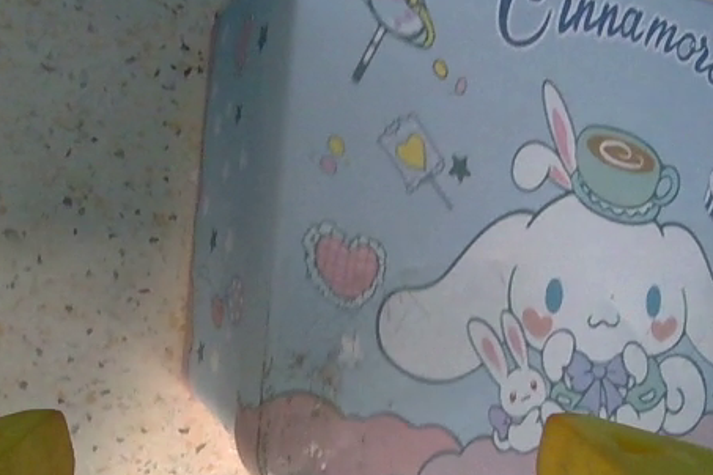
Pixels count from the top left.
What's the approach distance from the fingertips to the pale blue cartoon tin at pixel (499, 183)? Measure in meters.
0.060m
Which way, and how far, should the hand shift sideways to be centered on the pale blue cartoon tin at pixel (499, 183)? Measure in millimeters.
Right by 44mm
